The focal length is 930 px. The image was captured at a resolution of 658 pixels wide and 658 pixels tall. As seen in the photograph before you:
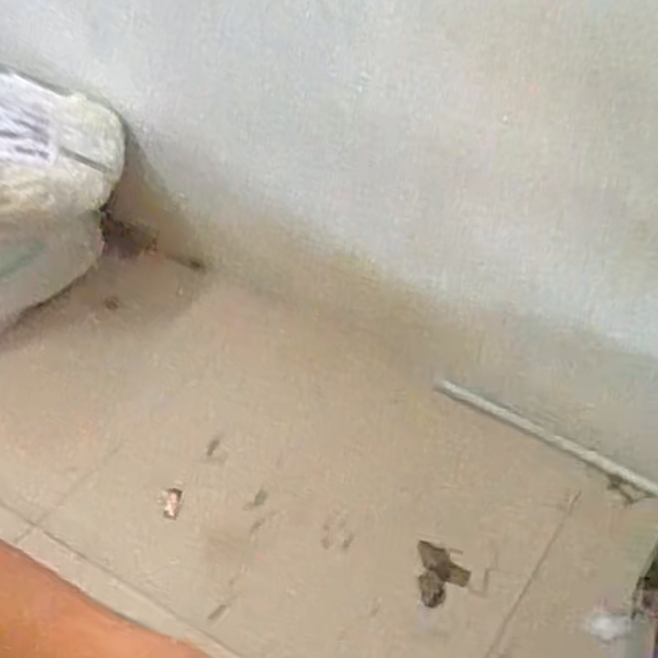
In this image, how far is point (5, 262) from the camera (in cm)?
140.1

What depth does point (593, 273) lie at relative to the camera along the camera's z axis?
1220 mm

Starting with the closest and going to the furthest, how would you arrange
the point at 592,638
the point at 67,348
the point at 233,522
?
the point at 592,638 → the point at 233,522 → the point at 67,348

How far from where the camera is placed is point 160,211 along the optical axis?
1.610m

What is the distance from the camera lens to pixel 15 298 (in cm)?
145.4

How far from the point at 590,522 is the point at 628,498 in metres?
0.090

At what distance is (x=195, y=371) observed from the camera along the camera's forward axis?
1505 millimetres

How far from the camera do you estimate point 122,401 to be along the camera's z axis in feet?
4.860

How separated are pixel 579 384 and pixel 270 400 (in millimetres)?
472

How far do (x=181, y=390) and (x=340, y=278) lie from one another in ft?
1.023

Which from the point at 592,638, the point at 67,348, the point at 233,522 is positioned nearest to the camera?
the point at 592,638

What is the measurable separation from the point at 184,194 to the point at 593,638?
0.949m

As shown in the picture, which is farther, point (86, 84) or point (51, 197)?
point (86, 84)

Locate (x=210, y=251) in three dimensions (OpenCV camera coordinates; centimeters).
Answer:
(-20.2, -12.9, 160.5)

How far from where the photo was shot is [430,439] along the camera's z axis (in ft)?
4.654

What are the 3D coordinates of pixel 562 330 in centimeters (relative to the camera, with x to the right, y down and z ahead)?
(32.6, 0.4, 130.7)

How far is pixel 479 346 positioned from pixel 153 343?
52.6 cm

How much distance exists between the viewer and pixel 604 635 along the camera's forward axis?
1.149m

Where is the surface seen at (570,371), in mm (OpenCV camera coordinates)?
(347, 63, 1339)

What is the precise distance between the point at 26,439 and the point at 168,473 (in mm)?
228

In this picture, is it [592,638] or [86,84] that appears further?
[86,84]

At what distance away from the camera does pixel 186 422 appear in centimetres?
145.6
